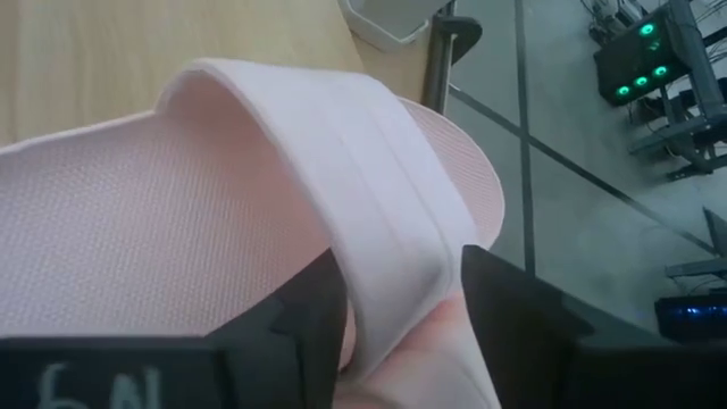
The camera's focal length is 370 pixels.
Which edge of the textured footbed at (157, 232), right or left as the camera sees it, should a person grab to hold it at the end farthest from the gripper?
left
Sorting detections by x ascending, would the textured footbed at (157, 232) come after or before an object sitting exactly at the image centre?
before
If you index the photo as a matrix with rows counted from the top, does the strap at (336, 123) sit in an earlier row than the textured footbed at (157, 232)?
yes
